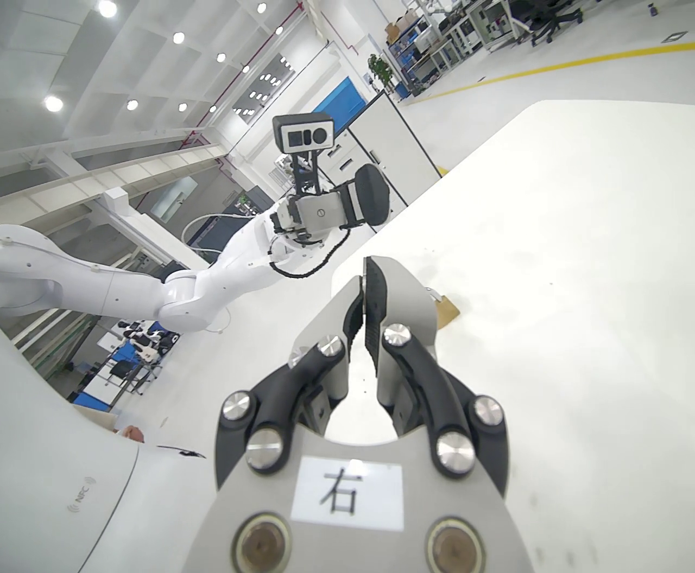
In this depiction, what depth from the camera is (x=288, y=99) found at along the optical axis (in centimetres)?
601.7

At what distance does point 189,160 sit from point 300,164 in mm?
6850

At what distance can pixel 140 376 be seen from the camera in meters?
4.738

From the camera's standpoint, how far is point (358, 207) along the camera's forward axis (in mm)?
284

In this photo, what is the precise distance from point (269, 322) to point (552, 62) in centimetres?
389.3

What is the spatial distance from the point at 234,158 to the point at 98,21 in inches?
152.51

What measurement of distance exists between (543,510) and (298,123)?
1.285ft

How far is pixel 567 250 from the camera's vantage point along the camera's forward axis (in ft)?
0.837

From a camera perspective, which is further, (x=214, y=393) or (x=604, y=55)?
(x=214, y=393)

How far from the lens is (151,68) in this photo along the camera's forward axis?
3835 mm

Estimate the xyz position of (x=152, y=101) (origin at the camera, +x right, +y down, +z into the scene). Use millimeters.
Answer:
(-3722, -3162, 4470)

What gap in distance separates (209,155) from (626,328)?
759.9cm

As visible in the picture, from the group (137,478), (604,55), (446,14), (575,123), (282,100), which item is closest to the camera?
(137,478)

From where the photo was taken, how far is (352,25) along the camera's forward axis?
540.0 cm

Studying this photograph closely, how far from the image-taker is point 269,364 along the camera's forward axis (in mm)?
2310

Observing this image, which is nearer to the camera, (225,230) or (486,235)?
(486,235)

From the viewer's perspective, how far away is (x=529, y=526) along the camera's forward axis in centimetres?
14.7

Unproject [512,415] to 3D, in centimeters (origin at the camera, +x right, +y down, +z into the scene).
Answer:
(12.9, 11.6, 19.9)

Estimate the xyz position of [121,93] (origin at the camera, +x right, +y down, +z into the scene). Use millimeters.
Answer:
(-3696, -2844, 3737)

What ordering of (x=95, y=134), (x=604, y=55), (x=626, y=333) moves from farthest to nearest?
(x=95, y=134)
(x=604, y=55)
(x=626, y=333)

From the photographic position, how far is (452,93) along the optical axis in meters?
4.112

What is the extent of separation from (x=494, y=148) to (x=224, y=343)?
13.668 ft

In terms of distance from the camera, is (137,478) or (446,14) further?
(446,14)
